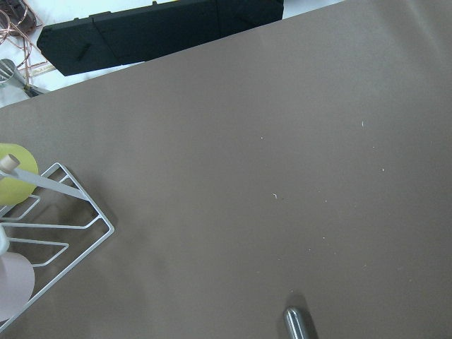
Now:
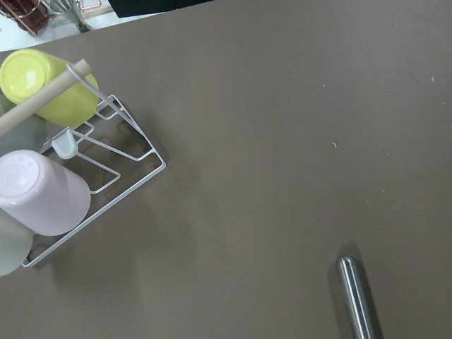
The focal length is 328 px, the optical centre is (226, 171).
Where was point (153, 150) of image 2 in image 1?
[100, 215]
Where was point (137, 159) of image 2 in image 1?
[84, 227]
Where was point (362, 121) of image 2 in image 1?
[300, 170]
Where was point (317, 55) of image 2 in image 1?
[253, 108]
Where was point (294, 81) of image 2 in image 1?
[233, 135]
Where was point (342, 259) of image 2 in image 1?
[288, 311]
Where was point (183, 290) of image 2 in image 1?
out of view
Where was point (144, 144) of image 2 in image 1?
[91, 209]
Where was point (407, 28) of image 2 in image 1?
[336, 76]
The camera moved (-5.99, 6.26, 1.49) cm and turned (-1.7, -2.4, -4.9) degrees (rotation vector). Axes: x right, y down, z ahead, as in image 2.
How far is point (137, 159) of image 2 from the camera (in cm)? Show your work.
In image 1: (84, 227)
Lens distortion: small
Without the rotation = (84, 227) rotated by (1.7, 2.4, 4.9) degrees = (97, 205)
Shift in y = 205 - 159 = 46 px
Pixels from centre = 205 - 171 = 34 px
Depth = (focal length × move down - pixels from centre × move ahead) / shift = (328 × 6.26 - 34 × 1.49) / 46 = (2053.28 - 50.66) / 46 = 2002.62 / 46 = 43.5 cm
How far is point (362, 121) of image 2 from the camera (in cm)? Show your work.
In image 1: (300, 170)
Lens distortion: small
Without the rotation = (300, 170) rotated by (1.7, 2.4, 4.9) degrees = (315, 167)
Shift in x = 315 - 362 = -47 px
Pixels from centre = 315 - 226 = 89 px
Depth = (focal length × move right - pixels from centre × move ahead) / shift = (328 × (-5.99) - 89 × 1.49) / (-47) = (-1964.72 - 132.61) / (-47) = -2097.33 / (-47) = 44.6 cm
